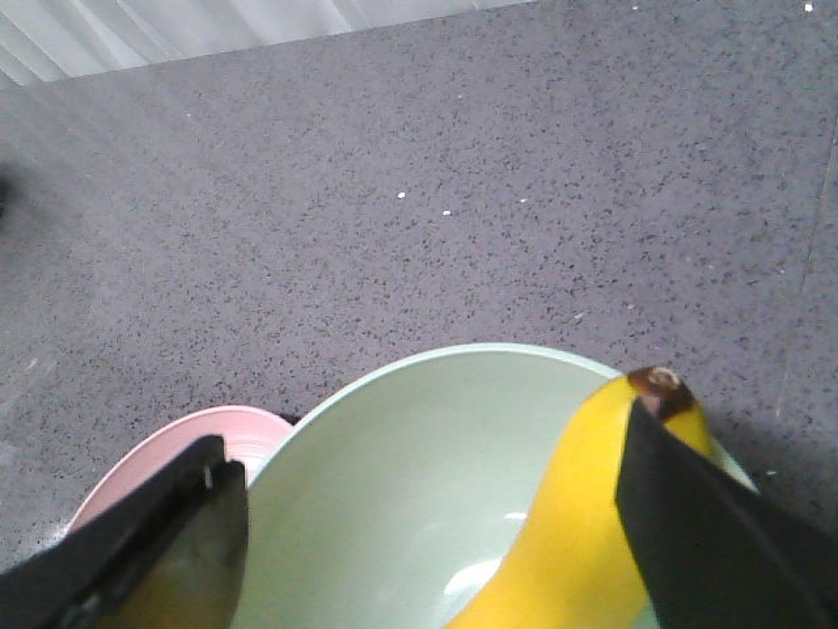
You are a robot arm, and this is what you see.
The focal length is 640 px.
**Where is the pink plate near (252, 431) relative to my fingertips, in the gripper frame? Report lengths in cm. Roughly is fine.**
It's 10 cm left, 12 cm down and 21 cm forward in the gripper's frame.

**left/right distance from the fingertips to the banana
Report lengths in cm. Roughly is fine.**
It comes to 4 cm right.

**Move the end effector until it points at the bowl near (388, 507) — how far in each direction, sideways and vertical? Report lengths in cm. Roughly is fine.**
Approximately 2 cm left and 11 cm down.

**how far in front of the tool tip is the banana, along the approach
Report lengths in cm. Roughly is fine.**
Looks like 4 cm.

